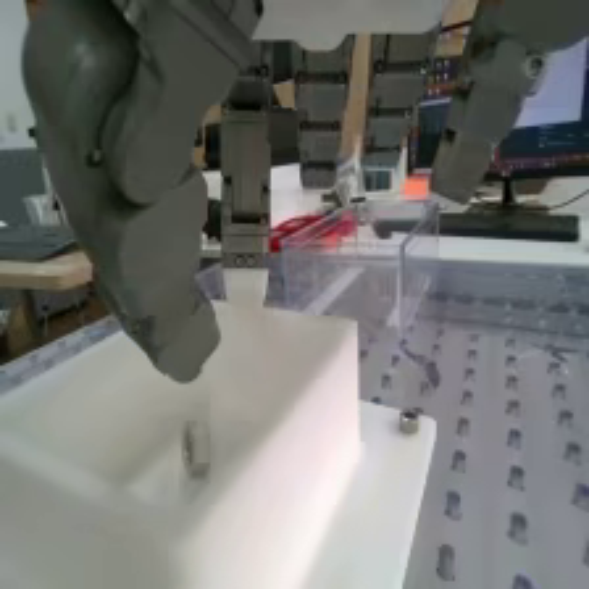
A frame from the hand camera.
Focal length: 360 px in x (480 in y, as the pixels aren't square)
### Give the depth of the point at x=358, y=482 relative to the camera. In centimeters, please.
Roughly 15.8 cm.

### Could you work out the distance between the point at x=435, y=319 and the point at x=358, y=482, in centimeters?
Roughly 18.4 cm.

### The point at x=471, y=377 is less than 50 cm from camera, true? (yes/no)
Yes.

